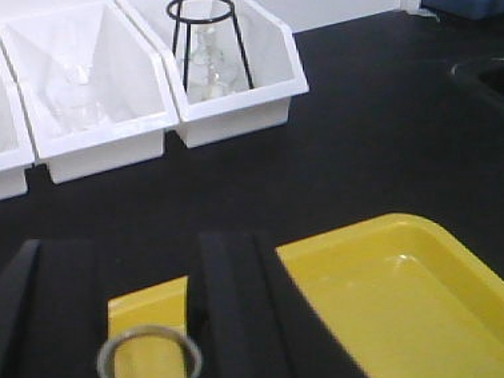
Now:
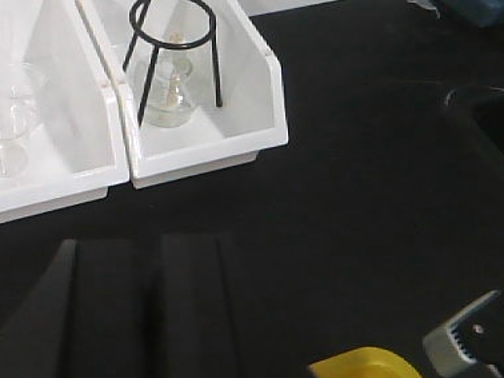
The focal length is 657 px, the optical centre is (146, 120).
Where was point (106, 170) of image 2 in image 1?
[159, 115]
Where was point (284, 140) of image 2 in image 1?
[305, 89]
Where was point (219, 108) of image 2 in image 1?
[253, 91]
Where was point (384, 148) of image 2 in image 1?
[401, 105]
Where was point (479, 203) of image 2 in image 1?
[491, 131]
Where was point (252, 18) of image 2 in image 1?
hidden
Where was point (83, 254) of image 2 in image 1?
on the gripper
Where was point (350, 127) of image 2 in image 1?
[368, 95]
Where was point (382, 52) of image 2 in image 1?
[391, 48]
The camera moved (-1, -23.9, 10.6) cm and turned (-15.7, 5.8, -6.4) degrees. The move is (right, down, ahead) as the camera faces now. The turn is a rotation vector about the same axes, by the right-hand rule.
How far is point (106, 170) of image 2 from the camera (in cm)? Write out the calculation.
Match in image 1: (159, 115)
Lens distortion: small
With the camera's turn undone = (159, 115) rotated by (15.7, -5.8, 6.4) degrees = (102, -72)
Parallax in y = -72 - 170 = -242 px
Pixels from centre = -72 - 120 = -192 px
Depth = (focal length * move down - pixels from centre * move ahead) / parallax = (657 * (-23.9) - (-192) * 10.6) / (-242) = (-15702.3 - (-2035.2)) / (-242) = -13667.1 / (-242) = 56.5 cm
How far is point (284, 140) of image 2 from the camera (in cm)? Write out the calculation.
Match in image 1: (305, 89)
Lens distortion: small
With the camera's turn undone = (305, 89) rotated by (15.7, -5.8, 6.4) degrees = (255, -81)
Parallax in y = -81 - 140 = -221 px
Pixels from centre = -81 - 120 = -201 px
Depth = (focal length * move down - pixels from centre * move ahead) / parallax = (657 * (-23.9) - (-201) * 10.6) / (-221) = (-15702.3 - (-2130.6)) / (-221) = -13571.7 / (-221) = 61.4 cm
